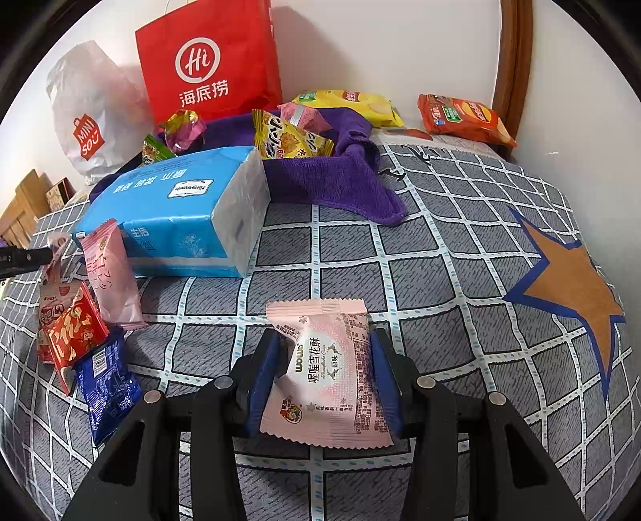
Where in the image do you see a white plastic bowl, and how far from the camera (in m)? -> I can't tell, because I don't see any white plastic bowl.
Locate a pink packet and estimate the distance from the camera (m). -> x=325, y=373, 0.094 meters
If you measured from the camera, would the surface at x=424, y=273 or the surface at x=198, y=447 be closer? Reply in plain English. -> The nearer to the camera, of the surface at x=424, y=273 and the surface at x=198, y=447, is the surface at x=198, y=447.
